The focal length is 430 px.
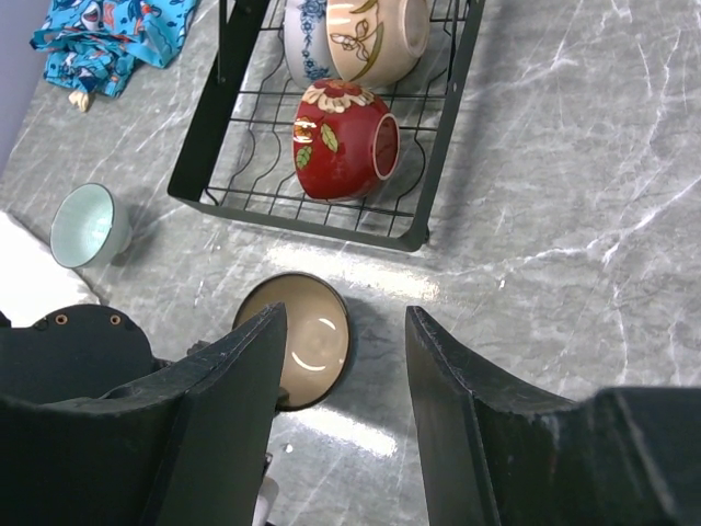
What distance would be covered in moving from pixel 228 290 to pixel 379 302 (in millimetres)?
187

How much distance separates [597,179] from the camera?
1.255 ft

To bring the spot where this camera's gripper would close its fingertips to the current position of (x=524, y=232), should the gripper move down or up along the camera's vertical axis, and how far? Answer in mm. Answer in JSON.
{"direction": "up", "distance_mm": 44}

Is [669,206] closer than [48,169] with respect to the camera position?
Yes

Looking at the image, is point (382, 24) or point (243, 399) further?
point (382, 24)

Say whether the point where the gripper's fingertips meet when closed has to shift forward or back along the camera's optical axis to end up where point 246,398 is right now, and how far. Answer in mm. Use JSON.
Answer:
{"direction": "back", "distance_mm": 49}

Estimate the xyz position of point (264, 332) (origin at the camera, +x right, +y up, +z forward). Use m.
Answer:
(-0.026, -0.020, 0.118)

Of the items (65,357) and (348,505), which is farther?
(348,505)

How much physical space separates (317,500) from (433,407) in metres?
0.377

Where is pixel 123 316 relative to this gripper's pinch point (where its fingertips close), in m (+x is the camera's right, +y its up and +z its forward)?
(-0.111, -0.009, 0.061)

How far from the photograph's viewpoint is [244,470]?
0.099m

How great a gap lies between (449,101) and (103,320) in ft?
1.074

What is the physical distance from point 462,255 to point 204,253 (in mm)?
312

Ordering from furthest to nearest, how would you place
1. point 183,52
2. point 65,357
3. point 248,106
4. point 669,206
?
point 183,52, point 248,106, point 669,206, point 65,357

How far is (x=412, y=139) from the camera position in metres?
0.458

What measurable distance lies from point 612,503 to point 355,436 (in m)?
0.405

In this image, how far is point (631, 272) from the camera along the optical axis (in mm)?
356

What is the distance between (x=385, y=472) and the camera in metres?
0.392

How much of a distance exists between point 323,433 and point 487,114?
1.175ft

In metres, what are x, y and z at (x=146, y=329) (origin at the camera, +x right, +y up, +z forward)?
(-0.266, -0.086, 0.536)

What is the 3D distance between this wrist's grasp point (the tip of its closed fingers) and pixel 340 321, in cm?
28.8

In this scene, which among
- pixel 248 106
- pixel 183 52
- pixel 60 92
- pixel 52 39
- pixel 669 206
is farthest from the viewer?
pixel 60 92

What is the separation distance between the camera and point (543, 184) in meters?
0.399

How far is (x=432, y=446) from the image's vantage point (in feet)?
0.313

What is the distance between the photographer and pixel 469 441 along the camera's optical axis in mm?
63

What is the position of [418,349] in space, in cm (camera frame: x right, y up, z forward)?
(1.6, -2.3, 11.4)

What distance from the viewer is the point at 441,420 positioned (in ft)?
0.272
